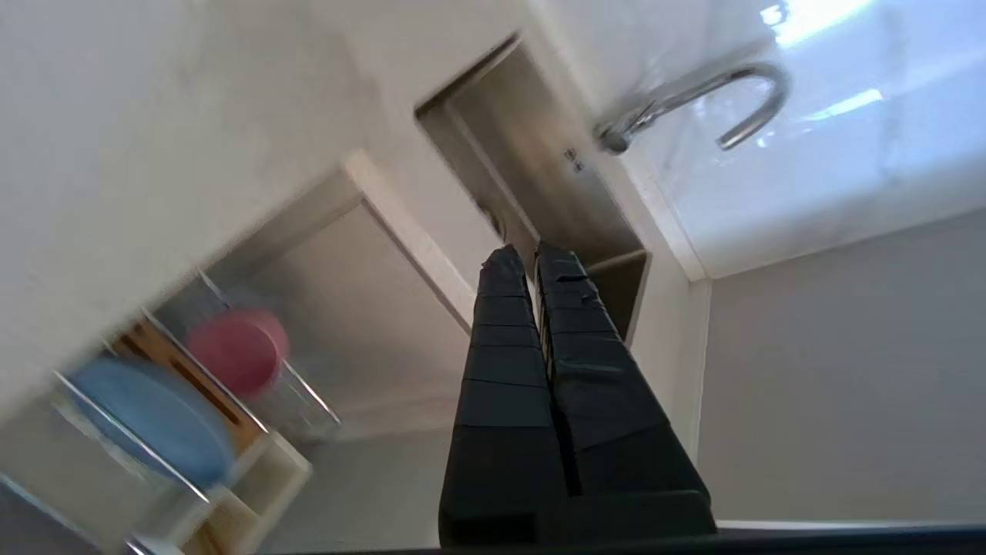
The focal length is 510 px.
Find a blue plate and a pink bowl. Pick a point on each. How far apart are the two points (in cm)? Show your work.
Blue plate: pixel (139, 391), depth ≈ 51.2 cm
Pink bowl: pixel (237, 344), depth ≈ 63.0 cm
Gap across the image ≈ 5.5 cm
Depth gap = 63.0 - 51.2 = 11.8 cm
Total distance = sqrt(gap across the image^2 + depth gap^2) = sqrt(5.5^2 + 11.8^2) = 13.0 cm
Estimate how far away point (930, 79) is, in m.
0.771
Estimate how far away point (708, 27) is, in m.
0.856
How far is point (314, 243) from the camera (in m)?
0.687
